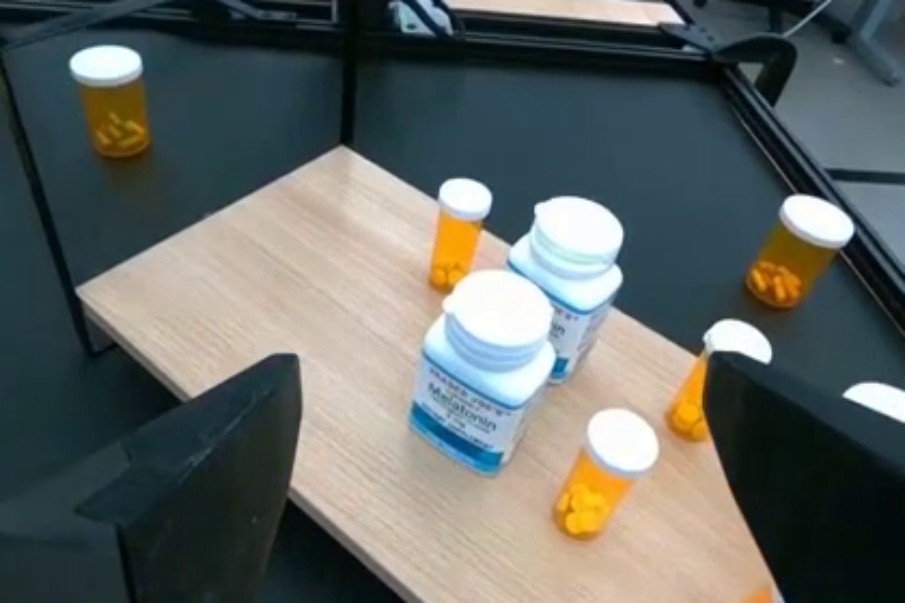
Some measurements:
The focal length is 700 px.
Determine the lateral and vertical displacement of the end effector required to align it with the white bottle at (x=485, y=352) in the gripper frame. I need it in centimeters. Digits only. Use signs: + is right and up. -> 0.8, -6.7
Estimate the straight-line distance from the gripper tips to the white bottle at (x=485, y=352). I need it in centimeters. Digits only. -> 15.0
